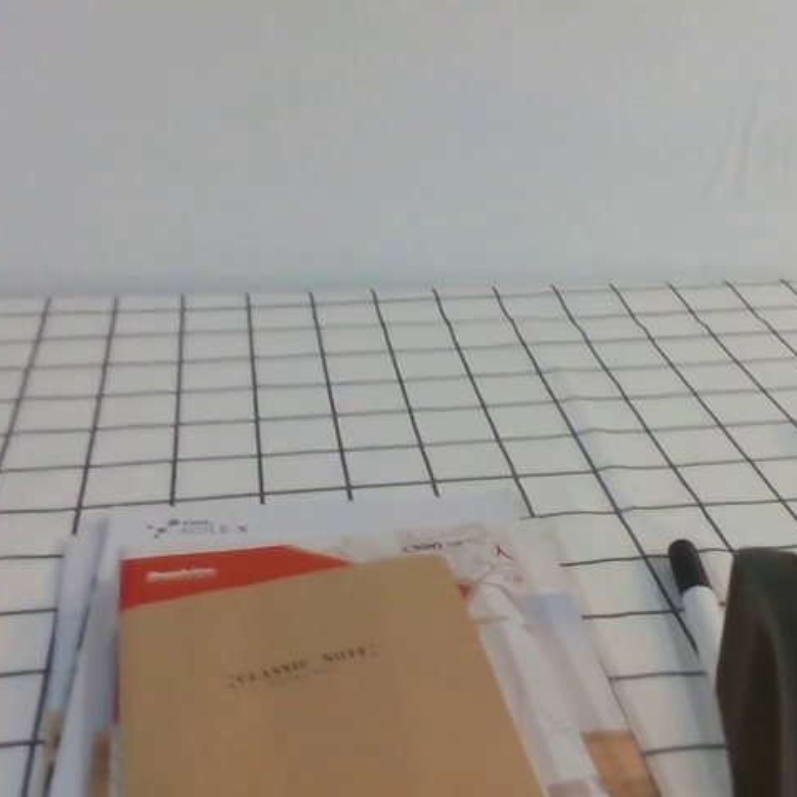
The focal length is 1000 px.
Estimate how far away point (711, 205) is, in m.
0.784
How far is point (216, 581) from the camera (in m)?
0.446
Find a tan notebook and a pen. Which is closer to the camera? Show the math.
Tan notebook: pixel (342, 681), depth ≈ 38.6 cm
Pen: pixel (689, 573), depth ≈ 48.6 cm
Comparison: 38.6 < 48.6
Closer: tan notebook
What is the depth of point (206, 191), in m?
0.730
